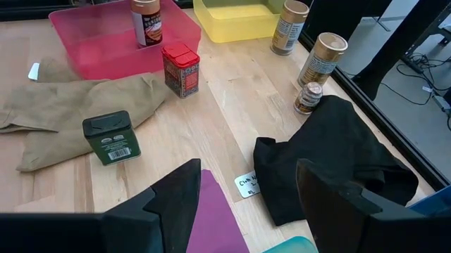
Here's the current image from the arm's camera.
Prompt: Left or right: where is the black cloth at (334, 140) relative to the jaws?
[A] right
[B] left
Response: A

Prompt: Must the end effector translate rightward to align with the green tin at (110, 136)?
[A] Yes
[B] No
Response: B

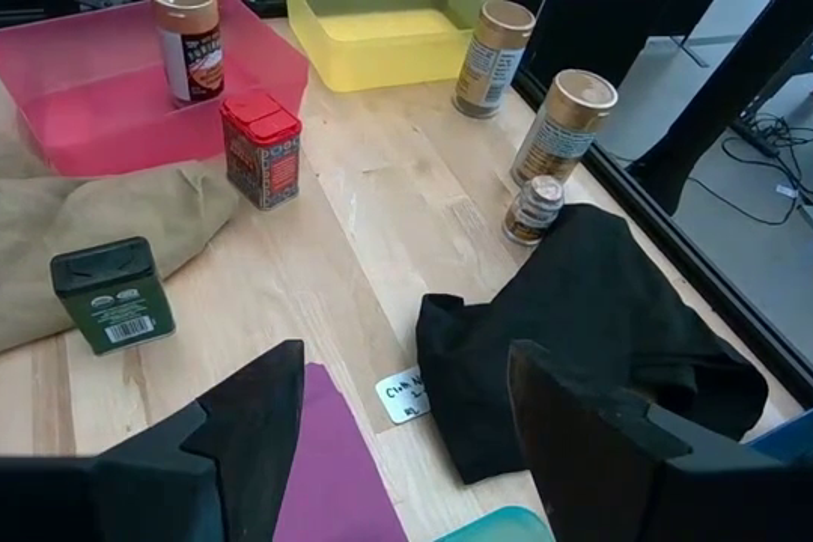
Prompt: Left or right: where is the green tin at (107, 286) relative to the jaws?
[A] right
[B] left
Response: B

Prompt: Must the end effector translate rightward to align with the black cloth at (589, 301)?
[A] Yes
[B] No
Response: A

